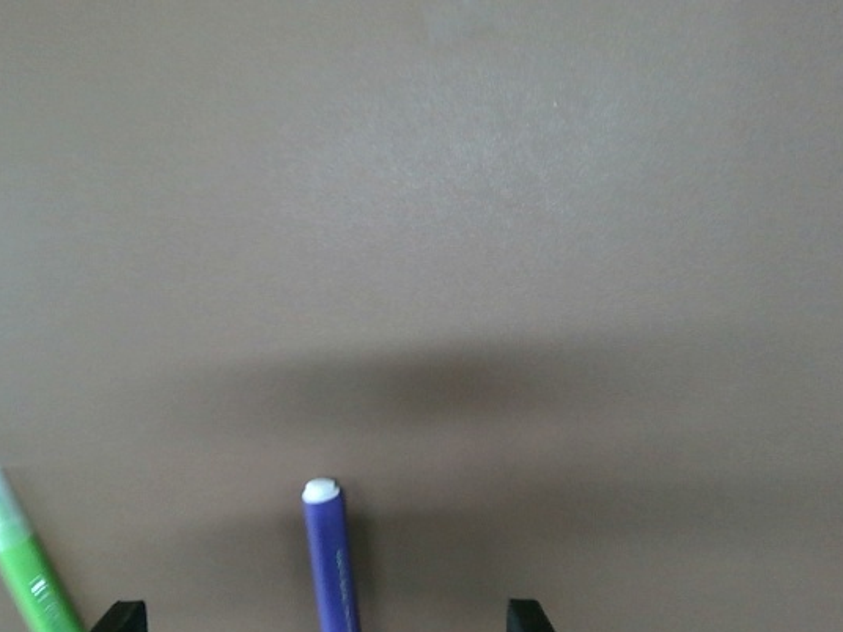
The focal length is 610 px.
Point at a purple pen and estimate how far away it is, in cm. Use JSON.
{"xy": [335, 615], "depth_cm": 25.6}
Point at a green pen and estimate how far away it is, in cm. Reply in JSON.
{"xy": [24, 568], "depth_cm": 27.1}
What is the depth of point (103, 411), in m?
0.255
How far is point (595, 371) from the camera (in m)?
0.227
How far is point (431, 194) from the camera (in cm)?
22.0
